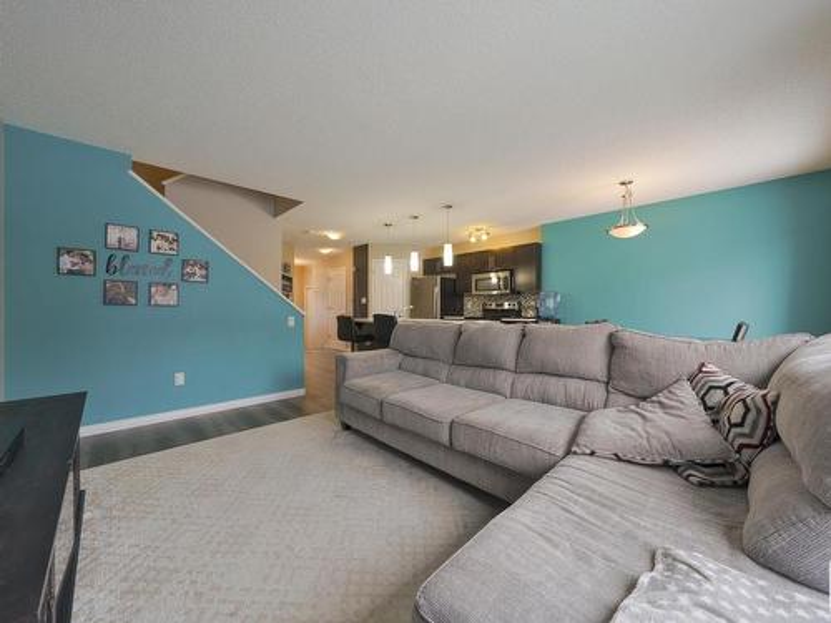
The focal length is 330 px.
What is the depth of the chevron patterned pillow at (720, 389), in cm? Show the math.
Endpoints: (743, 382), (712, 423)
True size: about 24.2 cm
Apparent size = sqrt((743 - 712)^2 + (423 - 382)^2) = 51 px
Distance = focal length * true size / apparent size = 330 * 24.2 / 51 = 156.6 cm
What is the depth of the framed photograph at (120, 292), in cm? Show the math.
Endpoints: (103, 292), (138, 292)
True size: about 30.9 cm
Apparent size = 138 - 103 = 35 px
Distance = focal length * true size / apparent size = 330 * 30.9 / 35 = 291.3 cm
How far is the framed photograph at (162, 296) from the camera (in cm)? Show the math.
Endpoints: (148, 294), (179, 294)
True size: about 29.4 cm
Apparent size = 179 - 148 = 31 px
Distance = focal length * true size / apparent size = 330 * 29.4 / 31 = 313.0 cm
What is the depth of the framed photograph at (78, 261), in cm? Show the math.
Endpoints: (56, 261), (96, 261)
True size: about 32.6 cm
Apparent size = 96 - 56 = 40 px
Distance = focal length * true size / apparent size = 330 * 32.6 / 40 = 268.9 cm
